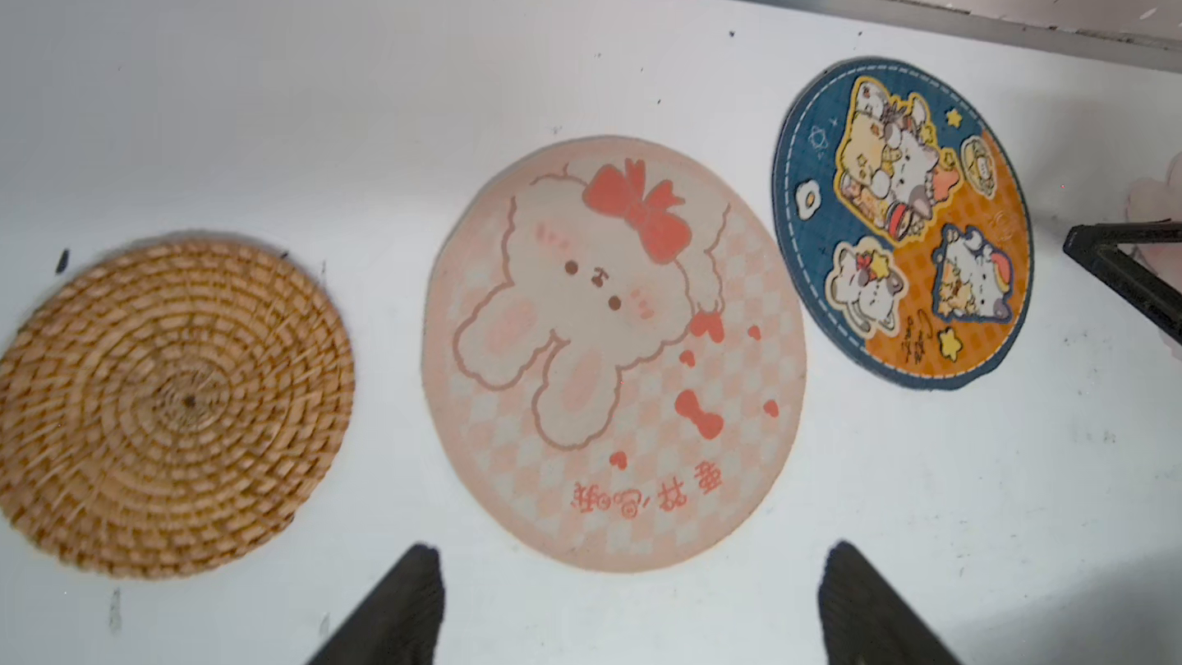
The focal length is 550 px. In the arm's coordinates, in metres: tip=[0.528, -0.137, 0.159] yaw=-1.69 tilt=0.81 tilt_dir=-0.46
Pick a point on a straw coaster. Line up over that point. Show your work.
Straw coaster: at (167, 402)
Where the gripper would land: (513, 483)
Gap right in the image ≈ -0.121 m
Gap up in the image ≈ 0.029 m
Image right, in the arm's axes = (cos(yaw), sin(yaw)) = (cos(-1.69), sin(-1.69)) = (-0.119, -0.993)
Image up, in the arm's axes = (-sin(yaw), cos(yaw)) = (0.993, -0.119)
Move = gap right * image right + gap up * image up = -0.121 * (-0.119, -0.993) + 0.029 * (0.993, -0.119) = (0.043, 0.117) m
New position = tip + move = (0.528, -0.137) + (0.043, 0.117) = (0.571, -0.020) m
Length of the move = sqrt(0.043^2 + 0.117^2) = 0.125 m
Lined up before moving (within 0.02 m)? 0.125 >= 0.02, so no
